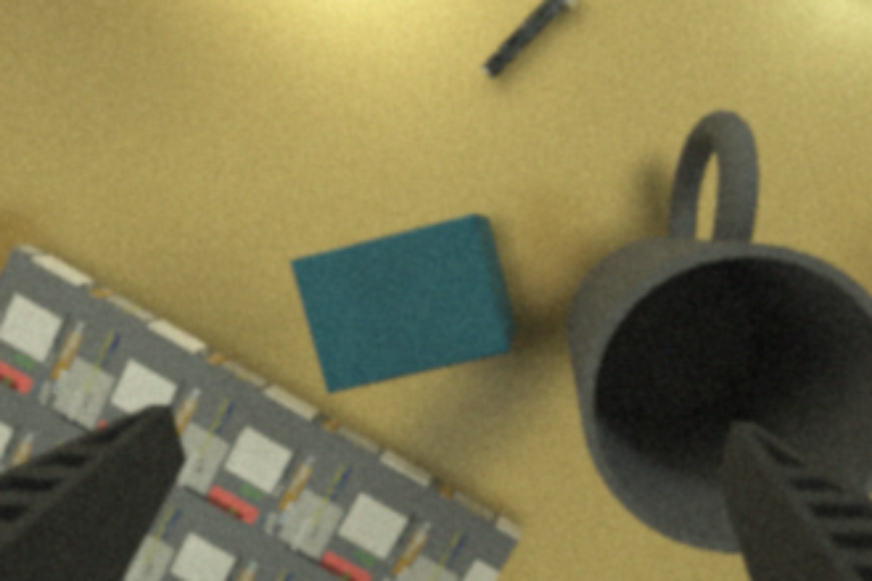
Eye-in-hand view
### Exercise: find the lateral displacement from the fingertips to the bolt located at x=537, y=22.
Probably 0.019 metres right.

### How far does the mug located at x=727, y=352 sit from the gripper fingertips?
Something like 0.155 metres.

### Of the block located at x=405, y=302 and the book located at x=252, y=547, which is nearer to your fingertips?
closer: the block

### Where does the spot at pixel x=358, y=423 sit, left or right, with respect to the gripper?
It's left for the spot at pixel x=358, y=423.

